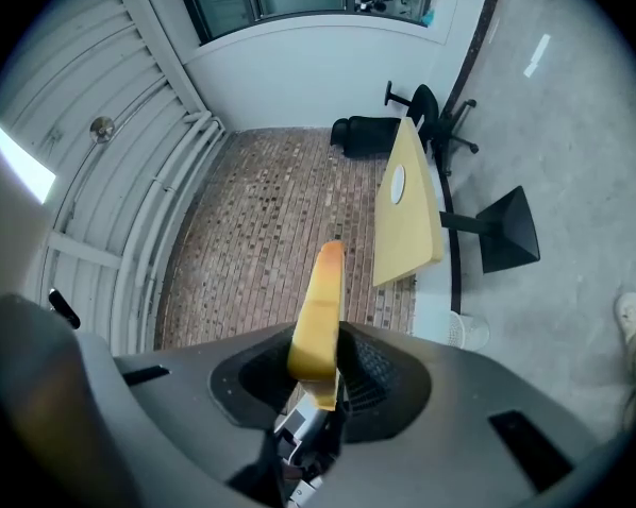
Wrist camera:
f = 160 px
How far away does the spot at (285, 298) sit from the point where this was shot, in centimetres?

112.9 centimetres

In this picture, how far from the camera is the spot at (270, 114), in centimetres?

147.9 centimetres

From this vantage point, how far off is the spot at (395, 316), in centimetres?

103.0 centimetres

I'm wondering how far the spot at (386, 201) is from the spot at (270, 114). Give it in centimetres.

179.1 centimetres

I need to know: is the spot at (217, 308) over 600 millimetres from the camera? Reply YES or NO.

YES

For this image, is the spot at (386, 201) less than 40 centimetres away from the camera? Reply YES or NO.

NO

